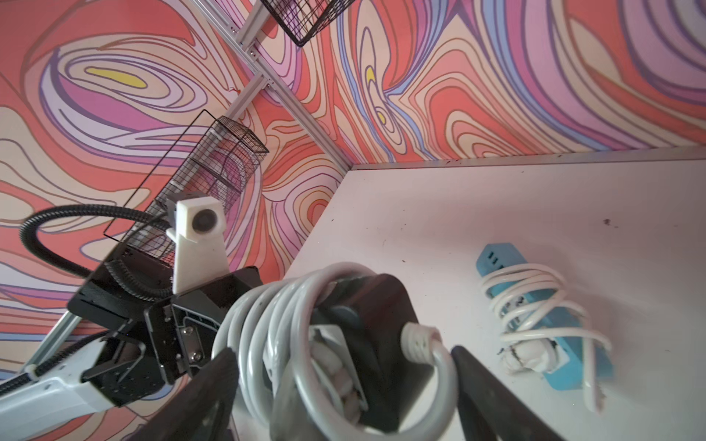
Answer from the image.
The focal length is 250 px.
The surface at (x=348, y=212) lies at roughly 72.2 centimeters from the camera.
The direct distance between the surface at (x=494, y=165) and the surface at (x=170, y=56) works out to 76.3 centimeters.
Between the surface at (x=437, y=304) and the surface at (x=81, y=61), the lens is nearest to the surface at (x=437, y=304).
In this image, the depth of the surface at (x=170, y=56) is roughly 58.7 centimeters.
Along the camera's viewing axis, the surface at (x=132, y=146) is 56.8 centimeters out.
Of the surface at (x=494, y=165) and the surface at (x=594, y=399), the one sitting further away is the surface at (x=494, y=165).
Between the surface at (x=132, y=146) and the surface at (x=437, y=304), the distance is 71.9 centimeters.
